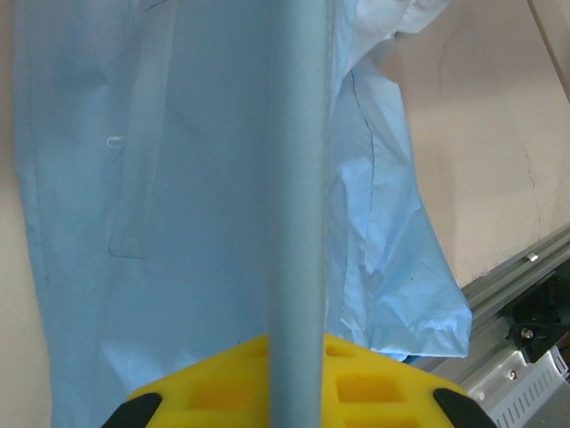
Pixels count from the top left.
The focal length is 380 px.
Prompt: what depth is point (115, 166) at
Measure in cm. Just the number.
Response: 26.6

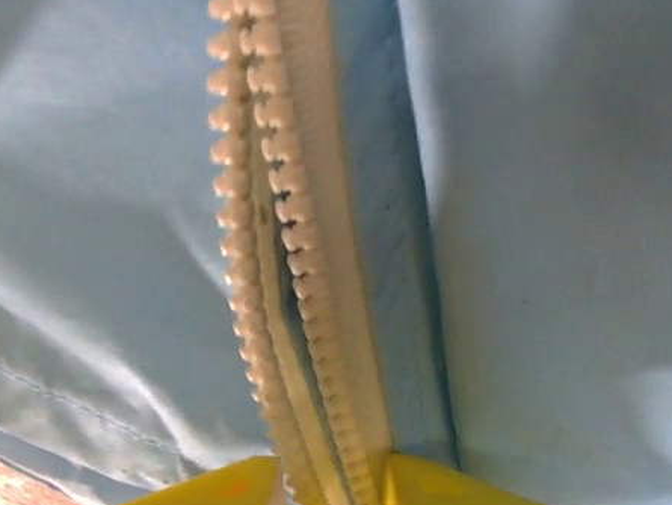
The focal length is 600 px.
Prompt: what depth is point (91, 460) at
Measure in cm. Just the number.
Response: 13.5

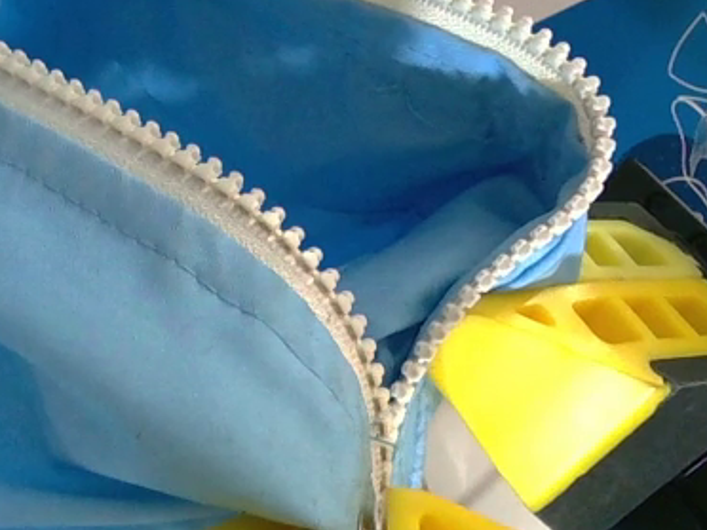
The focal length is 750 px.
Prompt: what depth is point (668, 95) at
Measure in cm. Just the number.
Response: 70.0

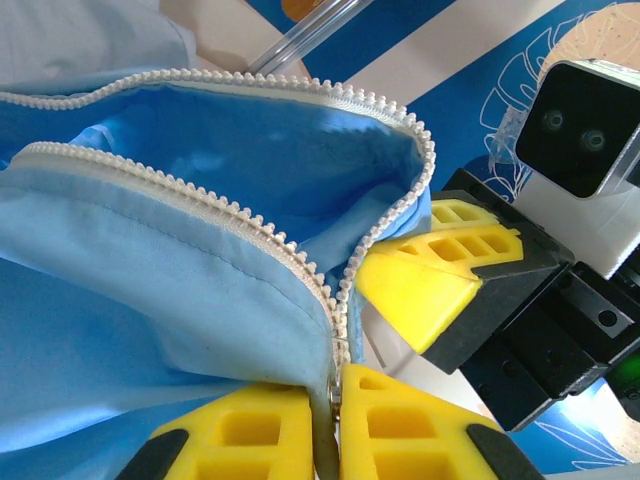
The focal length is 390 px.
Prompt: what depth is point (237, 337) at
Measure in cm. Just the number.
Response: 8.2

